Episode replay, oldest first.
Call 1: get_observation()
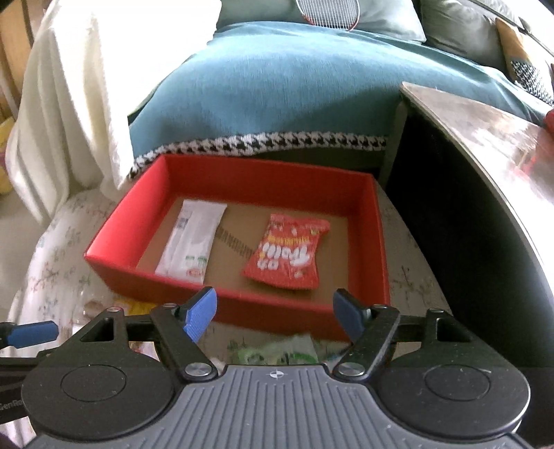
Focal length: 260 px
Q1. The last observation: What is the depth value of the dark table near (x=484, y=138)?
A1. Roughly 19.6 cm from the viewpoint.

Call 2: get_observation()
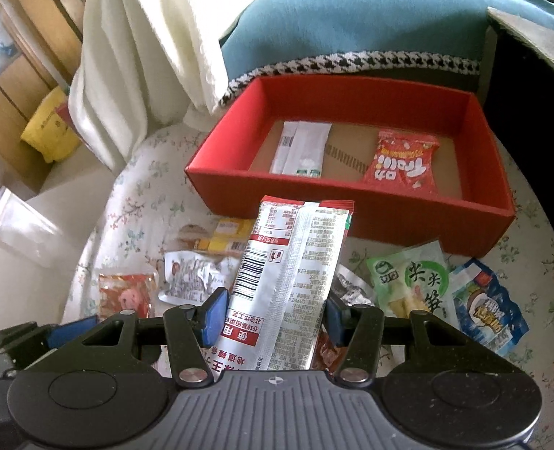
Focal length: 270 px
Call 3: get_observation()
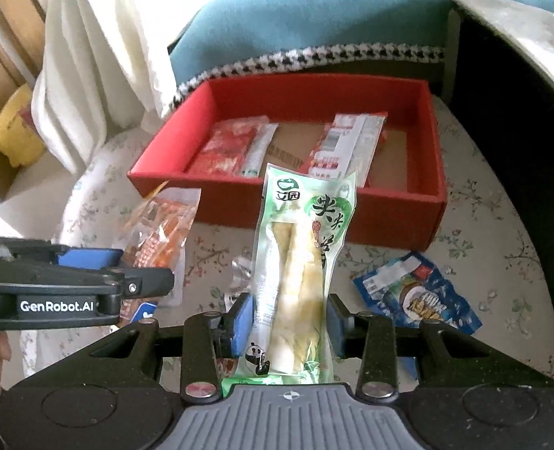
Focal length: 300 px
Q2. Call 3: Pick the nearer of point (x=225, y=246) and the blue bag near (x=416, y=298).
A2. Should be the blue bag near (x=416, y=298).

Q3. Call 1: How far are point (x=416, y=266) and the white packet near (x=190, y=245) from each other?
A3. Roughly 27.4 cm.

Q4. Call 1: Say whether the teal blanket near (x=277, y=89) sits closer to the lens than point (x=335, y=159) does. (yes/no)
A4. yes

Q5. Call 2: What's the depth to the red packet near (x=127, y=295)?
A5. About 17.3 cm.

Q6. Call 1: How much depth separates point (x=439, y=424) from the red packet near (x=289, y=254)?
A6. The red packet near (x=289, y=254) sits 24.8 cm further back.

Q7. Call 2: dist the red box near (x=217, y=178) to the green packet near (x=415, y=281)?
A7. 18.6 cm or so.

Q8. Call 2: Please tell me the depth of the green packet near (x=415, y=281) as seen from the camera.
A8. I'd estimate 19.4 cm.

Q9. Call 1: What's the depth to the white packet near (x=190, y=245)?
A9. Roughly 29.0 cm.

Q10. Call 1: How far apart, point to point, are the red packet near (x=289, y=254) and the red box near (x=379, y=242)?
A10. About 9.9 cm apart.

